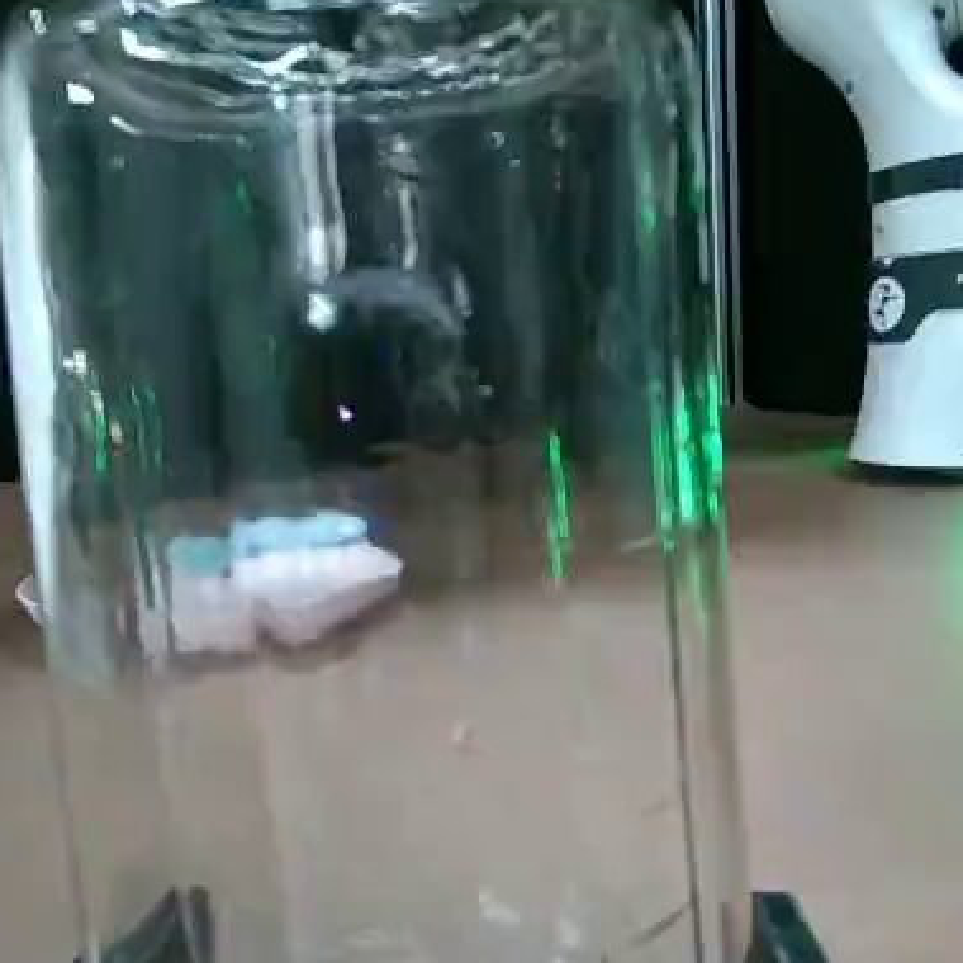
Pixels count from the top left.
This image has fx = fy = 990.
| the jar relative offset (hand frame) | 1cm to the left, 8cm up, 5cm back |
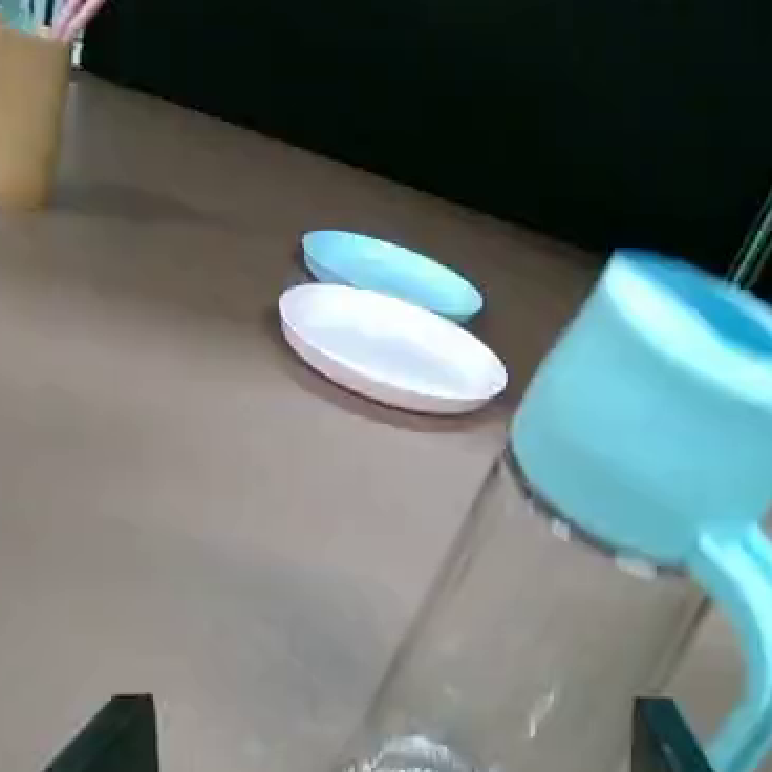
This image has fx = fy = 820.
| the lid at (670, 405) relative offset (hand frame) | 6cm to the right, 6cm up, 3cm forward |
